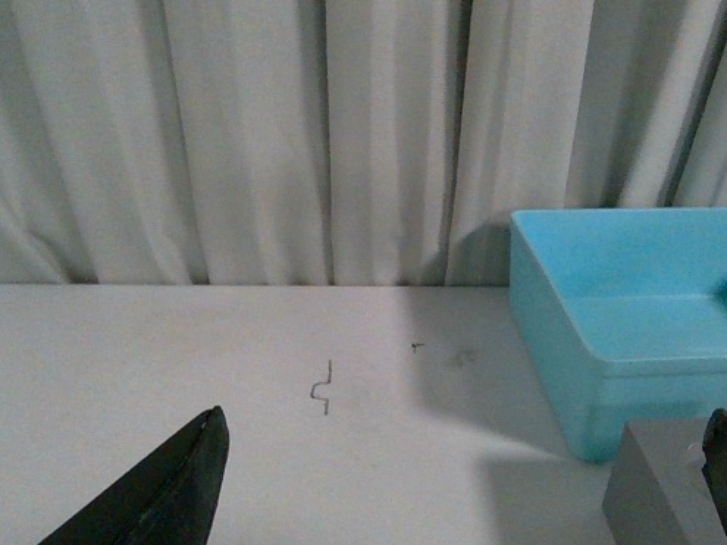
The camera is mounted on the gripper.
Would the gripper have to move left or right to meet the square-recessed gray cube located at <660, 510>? Right.
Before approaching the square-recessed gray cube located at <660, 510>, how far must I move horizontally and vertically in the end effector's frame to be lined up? 13.0 centimetres right / 18.7 centimetres down.
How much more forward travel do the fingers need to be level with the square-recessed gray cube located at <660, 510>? Approx. 13.3 centimetres.
